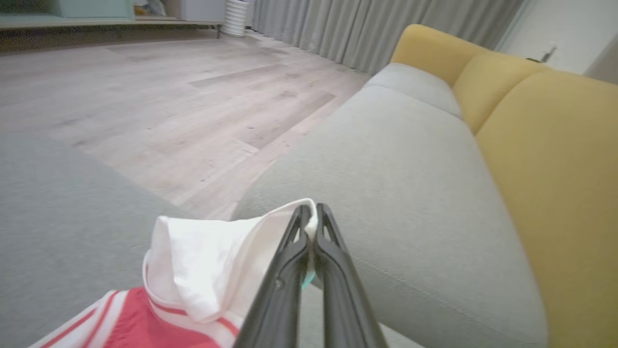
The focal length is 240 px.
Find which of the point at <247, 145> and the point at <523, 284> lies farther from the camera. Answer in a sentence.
Between the point at <247, 145> and the point at <523, 284>, the object deeper in the scene is the point at <247, 145>.

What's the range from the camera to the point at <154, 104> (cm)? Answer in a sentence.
The estimated depth of the point at <154, 104> from the camera is 116.8 centimeters.

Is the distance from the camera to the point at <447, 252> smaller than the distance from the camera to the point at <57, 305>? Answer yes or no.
no

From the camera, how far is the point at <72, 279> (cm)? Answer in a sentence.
The depth of the point at <72, 279> is 19.9 centimeters.

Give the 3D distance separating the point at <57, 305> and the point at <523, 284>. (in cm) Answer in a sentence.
Going straight from the point at <57, 305> to the point at <523, 284> covers 60.3 centimeters.

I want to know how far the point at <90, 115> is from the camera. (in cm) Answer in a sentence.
The camera sees the point at <90, 115> at a depth of 97.6 centimeters.

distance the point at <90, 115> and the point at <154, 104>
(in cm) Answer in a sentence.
As the crow flies, the point at <90, 115> to the point at <154, 104> is 27.4 centimeters.

